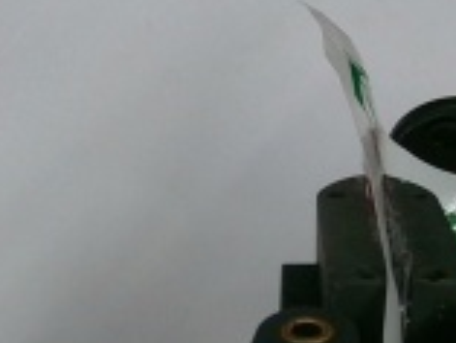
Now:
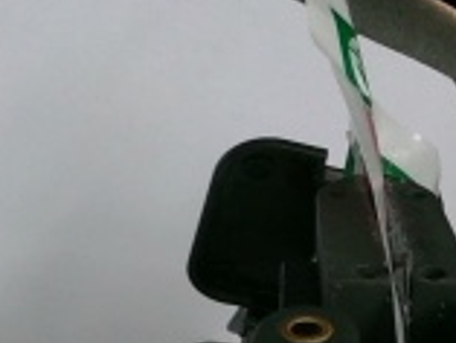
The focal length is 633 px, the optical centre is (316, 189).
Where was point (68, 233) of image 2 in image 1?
[216, 189]
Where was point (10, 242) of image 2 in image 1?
[158, 195]
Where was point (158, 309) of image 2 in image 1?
hidden
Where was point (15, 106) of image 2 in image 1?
[169, 52]
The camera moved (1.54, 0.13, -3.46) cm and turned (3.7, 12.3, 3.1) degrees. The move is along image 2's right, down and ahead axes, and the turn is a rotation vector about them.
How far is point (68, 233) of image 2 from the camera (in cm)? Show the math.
Match in image 1: (216, 189)
Lens distortion: small
Without the rotation = (216, 189) rotated by (-3.7, -12.3, -3.1) degrees = (70, 241)
Parallax in y = 241 - 233 = 8 px, too small to triangulate
Depth ≈ 32.0 cm
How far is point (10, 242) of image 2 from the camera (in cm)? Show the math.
Match in image 1: (158, 195)
Lens distortion: small
Without the rotation = (158, 195) rotated by (-3.7, -12.3, -3.1) degrees = (4, 251)
Parallax in y = 251 - 242 = 9 px, too small to triangulate
Depth ≈ 30.8 cm
